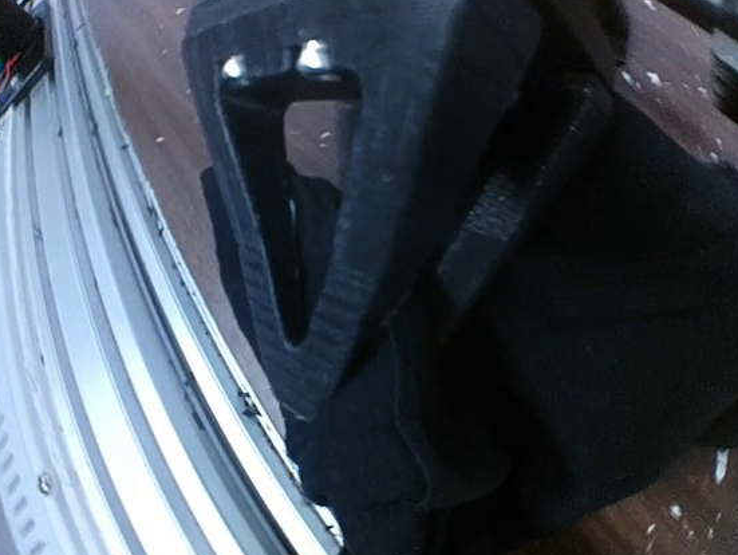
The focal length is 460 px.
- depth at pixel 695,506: 83 mm
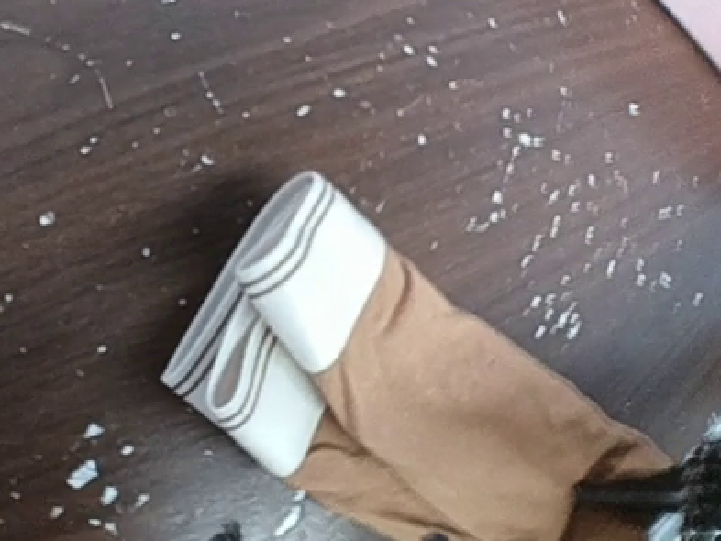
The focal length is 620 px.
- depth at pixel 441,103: 264 mm
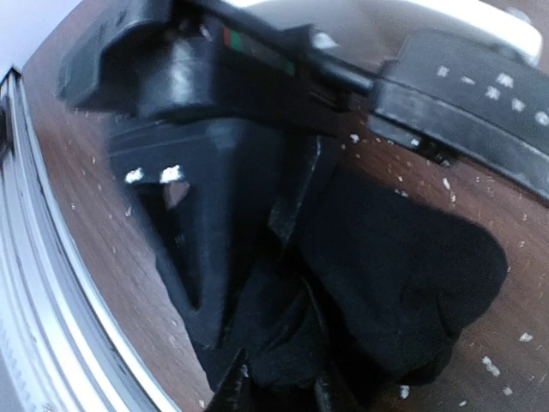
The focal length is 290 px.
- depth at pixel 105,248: 162 mm
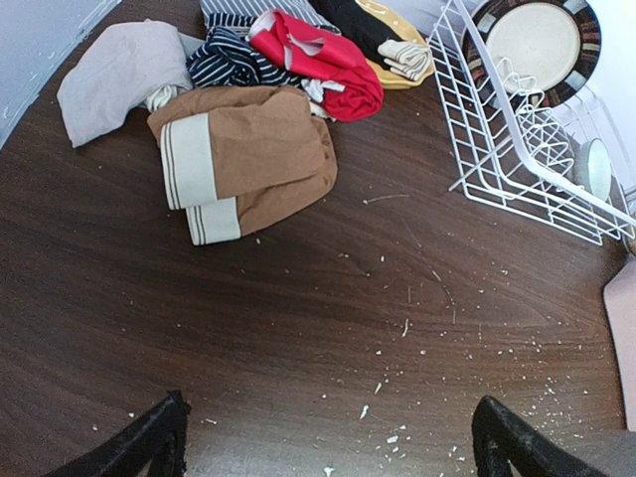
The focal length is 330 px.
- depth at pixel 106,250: 210 mm
